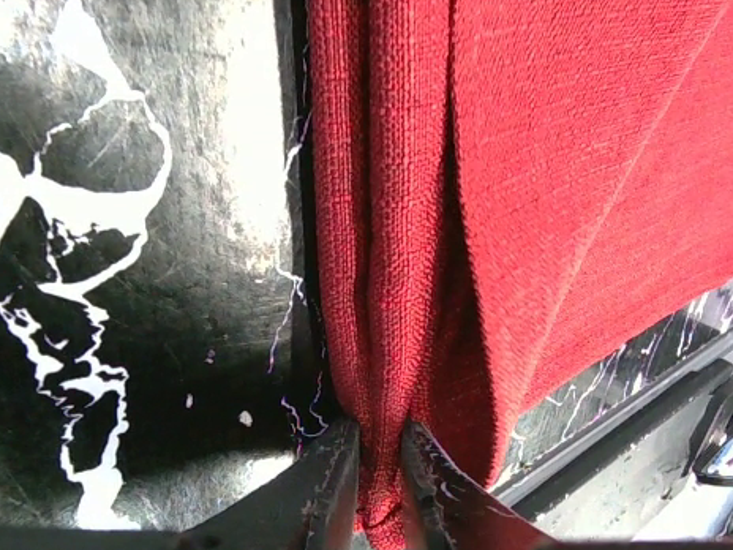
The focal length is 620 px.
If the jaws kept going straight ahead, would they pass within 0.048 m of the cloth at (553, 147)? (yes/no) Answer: no
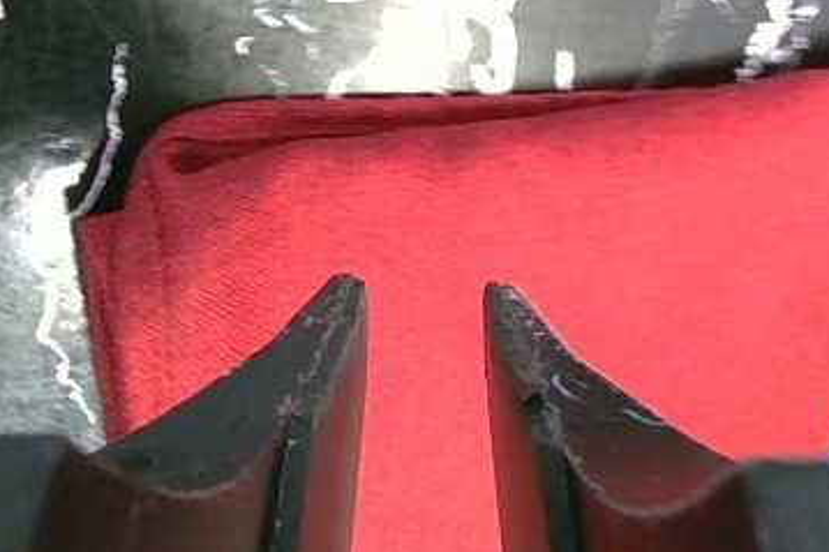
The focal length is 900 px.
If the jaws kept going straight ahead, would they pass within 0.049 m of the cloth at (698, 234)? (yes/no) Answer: no
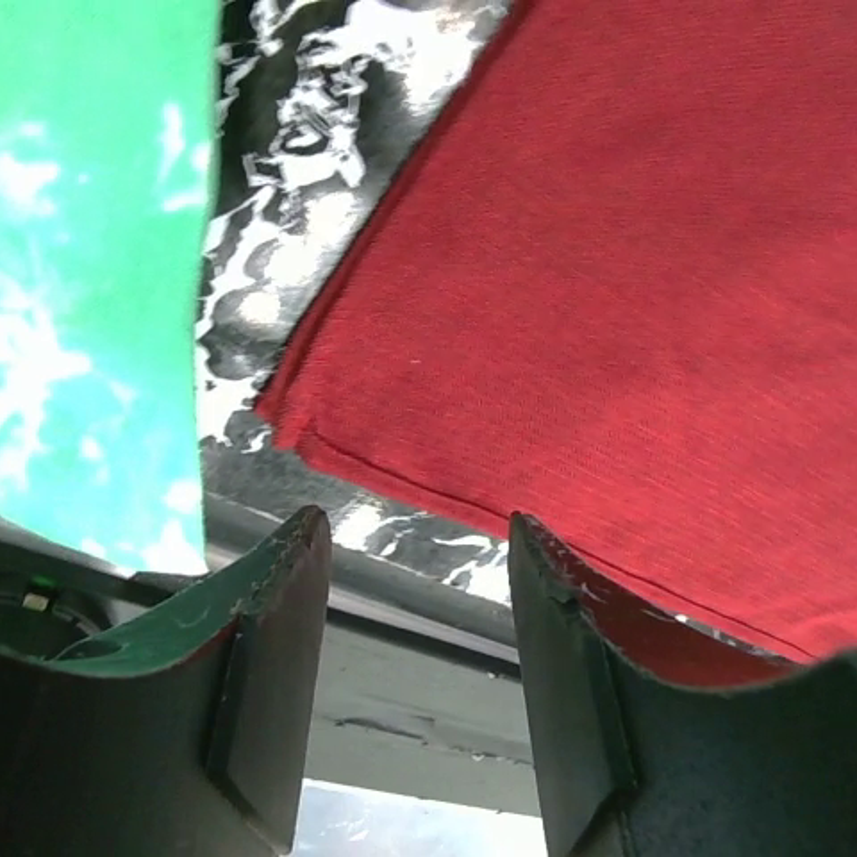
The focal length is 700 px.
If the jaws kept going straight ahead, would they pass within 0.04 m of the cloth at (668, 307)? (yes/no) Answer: no
